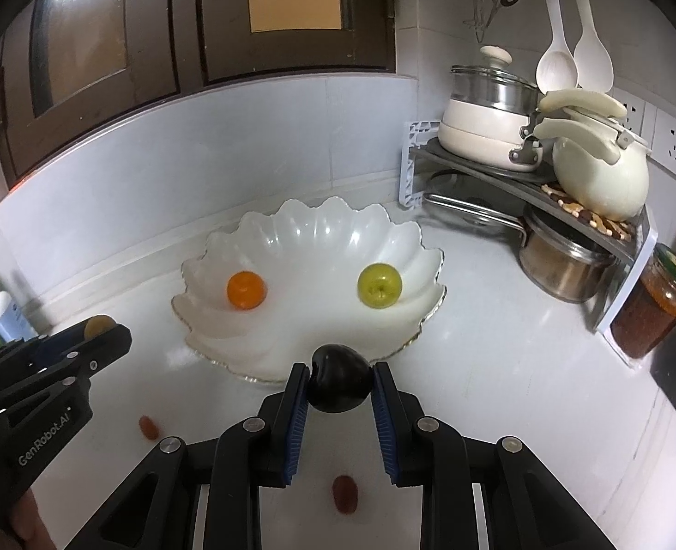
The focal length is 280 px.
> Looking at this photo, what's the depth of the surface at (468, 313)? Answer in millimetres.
310 mm
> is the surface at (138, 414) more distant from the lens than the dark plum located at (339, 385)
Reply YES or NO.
YES
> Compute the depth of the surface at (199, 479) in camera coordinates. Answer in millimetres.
55 mm
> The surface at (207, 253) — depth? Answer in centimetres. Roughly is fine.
32 cm
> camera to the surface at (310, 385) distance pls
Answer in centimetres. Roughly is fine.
11 cm
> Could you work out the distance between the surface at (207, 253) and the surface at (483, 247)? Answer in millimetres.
405 mm
